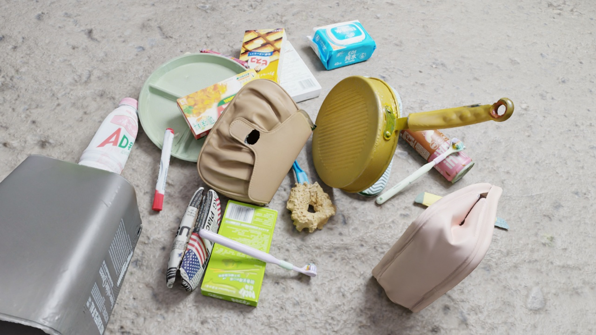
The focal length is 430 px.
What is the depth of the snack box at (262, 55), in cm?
87.8
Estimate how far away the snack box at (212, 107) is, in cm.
77.1
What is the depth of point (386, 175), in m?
0.772
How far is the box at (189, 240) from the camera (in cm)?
64.7
